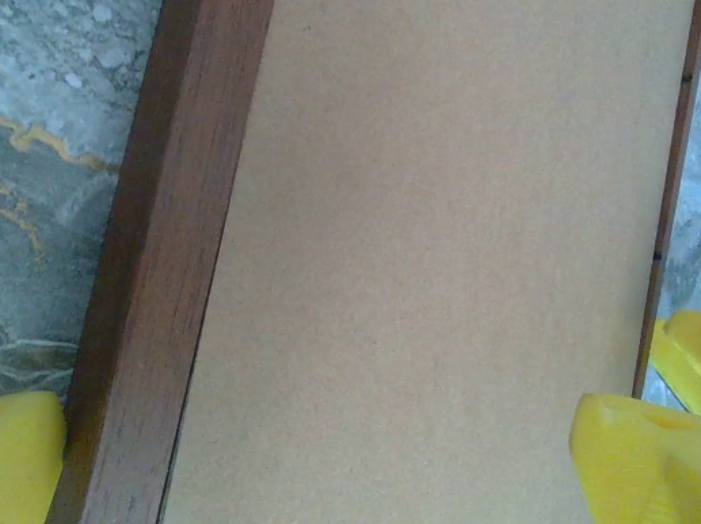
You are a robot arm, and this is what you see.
Q: How far in front of the tool tip does the plain brown cardboard backing board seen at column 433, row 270 sit along the approach axis, ignoring sideways offset? Report lengths in centimeters. Number only.
A: 7.9
Q: Is the plain brown cardboard backing board on the left or right of the gripper as seen in the photo?
A: right
